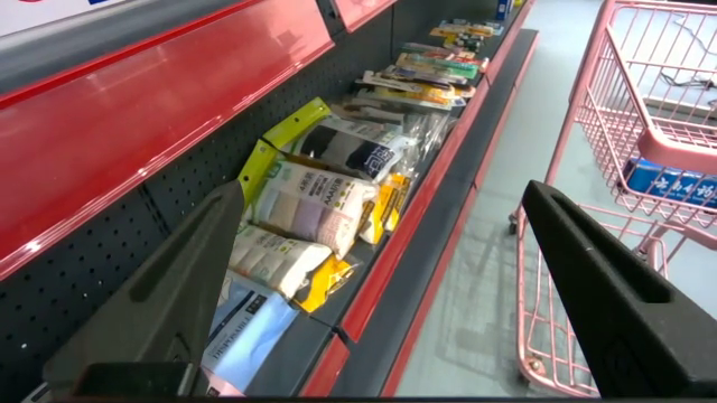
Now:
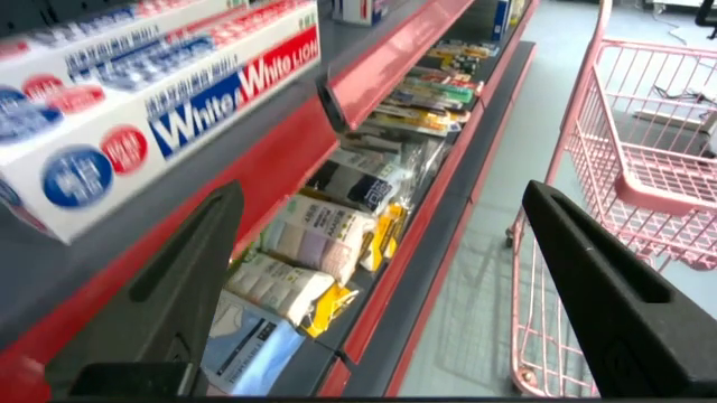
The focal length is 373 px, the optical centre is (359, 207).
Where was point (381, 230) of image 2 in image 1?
[382, 199]
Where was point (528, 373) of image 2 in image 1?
[535, 362]
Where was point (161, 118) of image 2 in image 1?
out of view
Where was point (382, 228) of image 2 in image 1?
[384, 198]
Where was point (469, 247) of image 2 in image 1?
[471, 235]
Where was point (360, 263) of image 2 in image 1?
[359, 235]
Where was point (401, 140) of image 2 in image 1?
[403, 111]
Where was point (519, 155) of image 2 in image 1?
[522, 142]
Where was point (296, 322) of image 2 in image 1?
[289, 296]
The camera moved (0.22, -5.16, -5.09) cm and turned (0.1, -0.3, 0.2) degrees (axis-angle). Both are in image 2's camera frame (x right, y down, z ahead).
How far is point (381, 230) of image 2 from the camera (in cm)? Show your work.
In image 1: (382, 199)
Lens distortion: small
With the camera's turn undone = (382, 199) rotated by (-0.1, 0.3, -0.2) degrees = (384, 200)
Disparity in y = 200 - 230 = -30 px
Pixels from centre = 200 - 207 = -7 px
Depth = (focal length * move down - pixels from centre * move ahead) / disparity = (373 * (-5.16) - (-7) * (-5.09)) / (-30) = (-1924.68 - 35.63) / (-30) = -1960.31 / (-30) = 65.3 cm
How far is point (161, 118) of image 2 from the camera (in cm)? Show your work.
In image 1: out of view, so can't triangulate
Depth by eye ~ 18.2 cm
